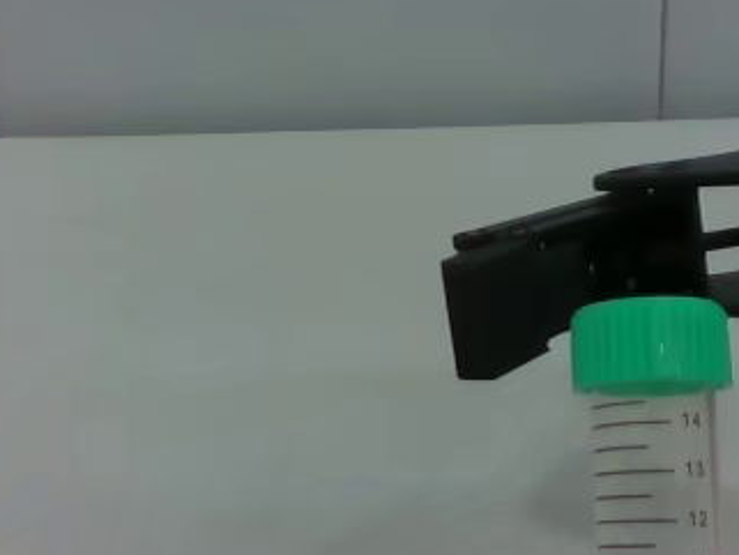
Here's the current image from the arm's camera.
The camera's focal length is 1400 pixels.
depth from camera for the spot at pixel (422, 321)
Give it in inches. It's 22.9 inches away.
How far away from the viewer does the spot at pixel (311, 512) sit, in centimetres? It's about 47.2 centimetres away.
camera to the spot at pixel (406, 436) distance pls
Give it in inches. The spot at pixel (406, 436) sits about 20.1 inches away.
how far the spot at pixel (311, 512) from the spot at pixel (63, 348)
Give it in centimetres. Around 15.7 centimetres, point to point.
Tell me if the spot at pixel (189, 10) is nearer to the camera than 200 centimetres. Yep
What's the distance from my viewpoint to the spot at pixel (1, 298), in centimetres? About 61.6 centimetres from the camera.
